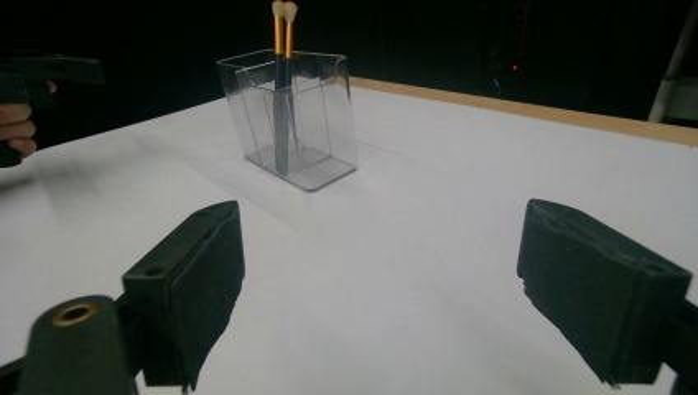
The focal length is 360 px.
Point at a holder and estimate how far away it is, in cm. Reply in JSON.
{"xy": [287, 94], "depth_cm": 26.5}
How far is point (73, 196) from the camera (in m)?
0.357
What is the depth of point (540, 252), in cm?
8.6
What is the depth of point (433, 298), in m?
0.197
